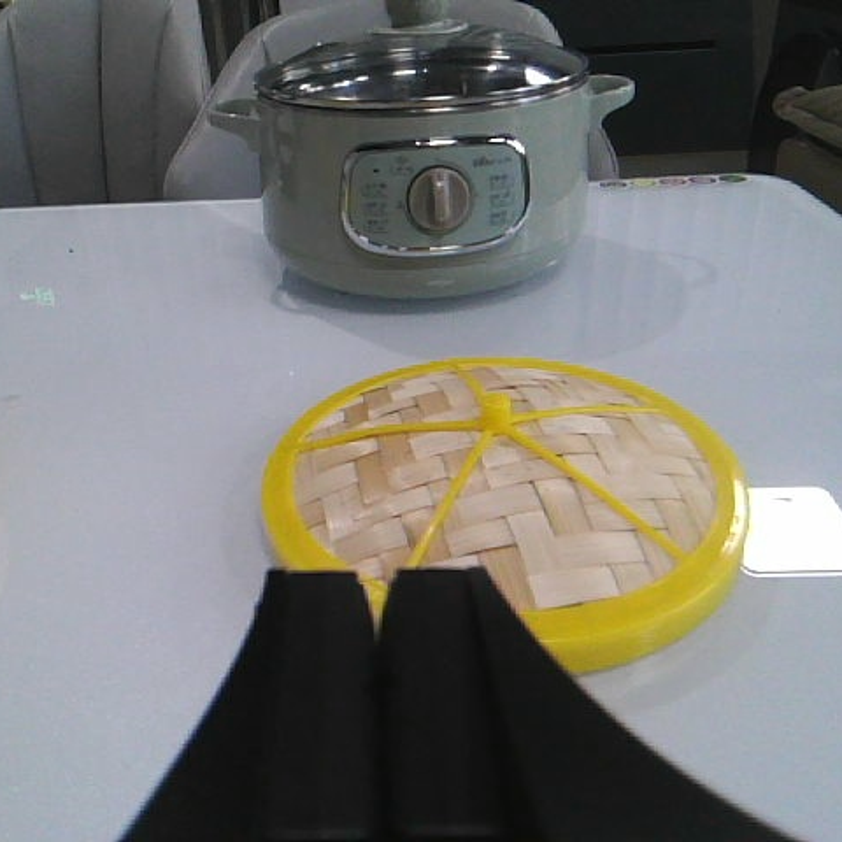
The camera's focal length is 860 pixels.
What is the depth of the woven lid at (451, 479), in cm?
39.1
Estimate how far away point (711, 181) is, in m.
0.835
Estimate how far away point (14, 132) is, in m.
1.485
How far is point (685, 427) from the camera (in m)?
0.416
